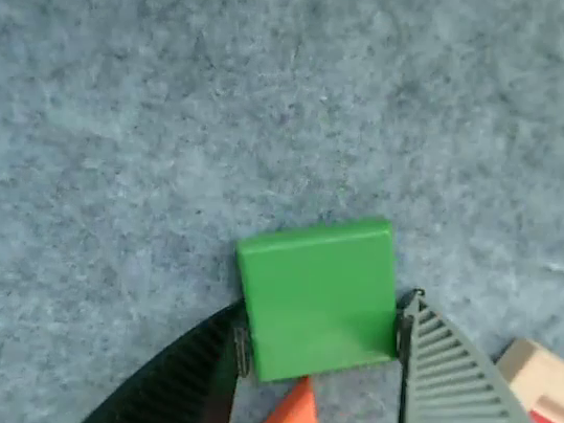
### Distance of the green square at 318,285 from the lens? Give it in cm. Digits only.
10.9

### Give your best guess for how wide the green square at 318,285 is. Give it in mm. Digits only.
34

